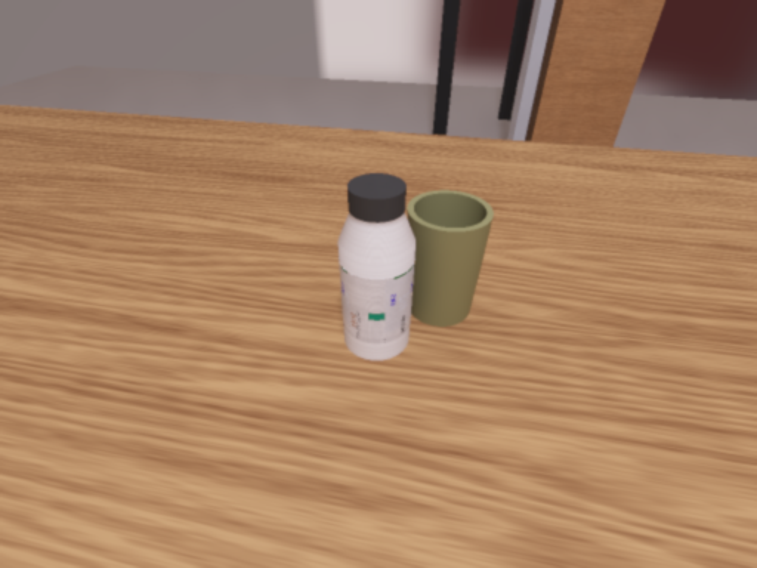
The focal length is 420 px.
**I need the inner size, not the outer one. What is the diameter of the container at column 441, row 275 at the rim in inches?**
1.7

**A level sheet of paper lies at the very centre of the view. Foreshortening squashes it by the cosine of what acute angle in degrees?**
52

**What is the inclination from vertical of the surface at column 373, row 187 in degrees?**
90

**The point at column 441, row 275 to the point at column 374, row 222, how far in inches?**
2.7

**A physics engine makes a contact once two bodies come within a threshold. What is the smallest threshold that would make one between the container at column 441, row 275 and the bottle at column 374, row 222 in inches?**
0.3

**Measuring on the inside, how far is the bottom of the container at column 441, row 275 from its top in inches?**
2.8

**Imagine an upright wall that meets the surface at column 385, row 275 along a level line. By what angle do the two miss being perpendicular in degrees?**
90

